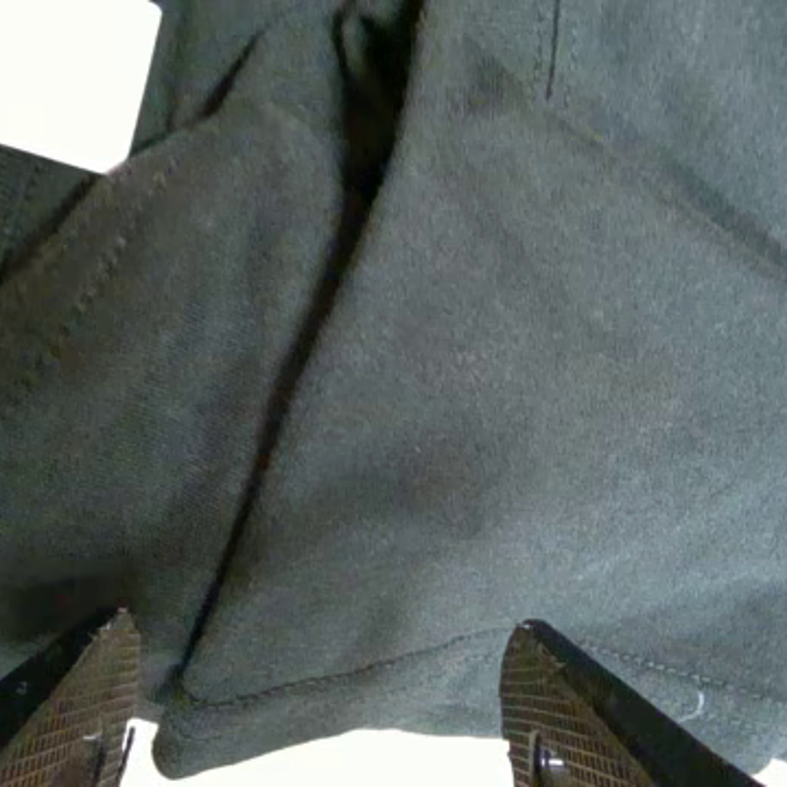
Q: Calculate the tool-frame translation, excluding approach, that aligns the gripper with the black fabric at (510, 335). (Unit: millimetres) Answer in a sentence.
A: The sideways and vertical offset from the gripper's axis to the black fabric at (510, 335) is 35 mm to the right and 24 mm up.
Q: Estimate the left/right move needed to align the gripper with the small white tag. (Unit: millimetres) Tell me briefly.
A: For the small white tag: 45 mm to the left.
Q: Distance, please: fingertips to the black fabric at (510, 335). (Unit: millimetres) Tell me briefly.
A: 68 mm from the fingertips.
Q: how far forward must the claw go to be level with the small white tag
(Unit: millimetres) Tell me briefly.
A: Close to 45 mm.
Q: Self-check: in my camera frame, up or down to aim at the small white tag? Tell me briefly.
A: Up from the camera's view.
